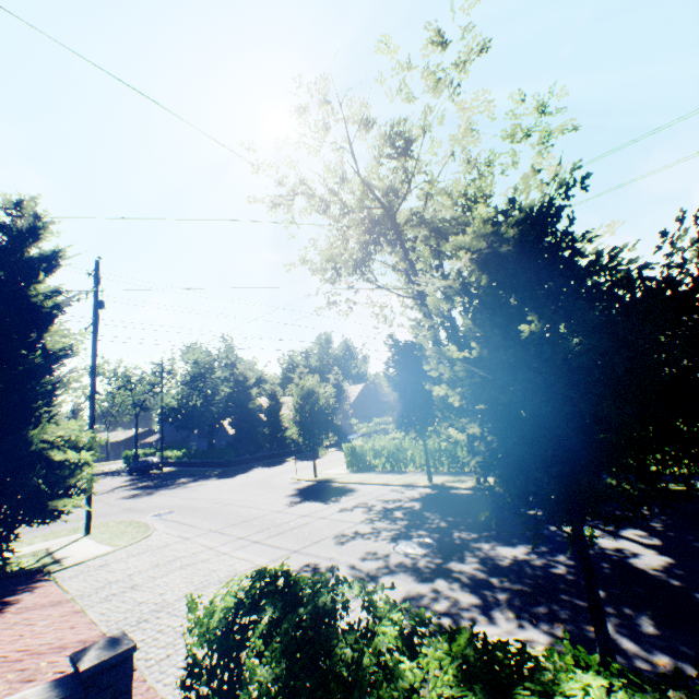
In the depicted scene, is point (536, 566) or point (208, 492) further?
point (208, 492)

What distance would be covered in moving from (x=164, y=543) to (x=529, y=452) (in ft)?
40.2

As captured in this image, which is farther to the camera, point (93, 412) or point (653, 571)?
point (93, 412)

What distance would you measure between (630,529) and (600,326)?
25.5 ft

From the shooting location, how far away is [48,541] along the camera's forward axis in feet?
43.9

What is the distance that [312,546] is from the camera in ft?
32.2

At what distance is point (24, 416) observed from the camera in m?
10.7

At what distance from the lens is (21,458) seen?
11.2m

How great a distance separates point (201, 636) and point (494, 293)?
4803mm

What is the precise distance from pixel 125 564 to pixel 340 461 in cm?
2074

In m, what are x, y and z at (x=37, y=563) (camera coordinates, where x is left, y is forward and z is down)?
(9.80, 10.98, 6.71)

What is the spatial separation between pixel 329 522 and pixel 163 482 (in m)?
22.9

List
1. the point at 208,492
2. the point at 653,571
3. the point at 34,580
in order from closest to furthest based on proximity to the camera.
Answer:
the point at 653,571 → the point at 34,580 → the point at 208,492

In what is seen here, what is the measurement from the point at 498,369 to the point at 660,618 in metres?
4.65

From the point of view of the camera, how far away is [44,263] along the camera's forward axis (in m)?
12.4

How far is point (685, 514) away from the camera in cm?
914

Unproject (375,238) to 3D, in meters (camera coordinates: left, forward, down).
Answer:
(-1.58, 21.50, -6.82)

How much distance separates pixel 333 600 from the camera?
339 cm

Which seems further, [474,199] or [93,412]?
[474,199]

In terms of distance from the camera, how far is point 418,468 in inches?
833

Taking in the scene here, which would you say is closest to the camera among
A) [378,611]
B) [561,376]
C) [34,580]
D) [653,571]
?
[378,611]

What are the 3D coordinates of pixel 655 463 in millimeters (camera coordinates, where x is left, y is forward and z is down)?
(-3008, 3432, 1121)

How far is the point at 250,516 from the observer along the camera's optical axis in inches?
555
